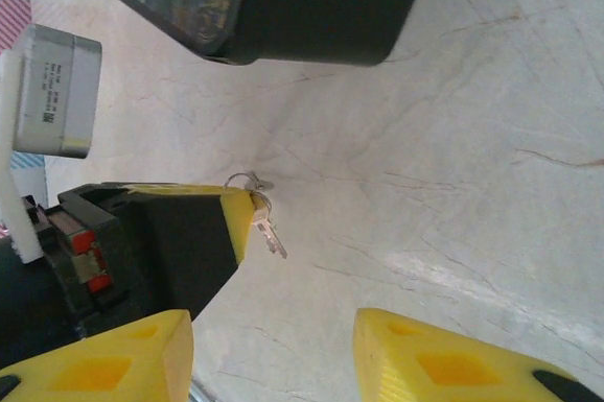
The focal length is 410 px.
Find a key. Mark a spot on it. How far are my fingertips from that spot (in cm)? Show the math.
Where the fingertips would meet: at (271, 330), depth ~ 9.3 cm
Key: at (261, 221), depth ~ 24.7 cm
Forward = object depth - fingertip depth = 24.7 - 9.3 = 15.4 cm
Right of the fingertips ~ -0.3 cm
Down from the fingertips ~ -0.7 cm
Distance = sqrt(forward**2 + right**2 + down**2) = sqrt(15.4**2 + (-0.3)**2 + (-0.7)**2) = 15.4 cm
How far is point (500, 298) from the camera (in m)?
0.152
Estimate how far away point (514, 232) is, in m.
0.146
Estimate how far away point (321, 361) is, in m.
0.230
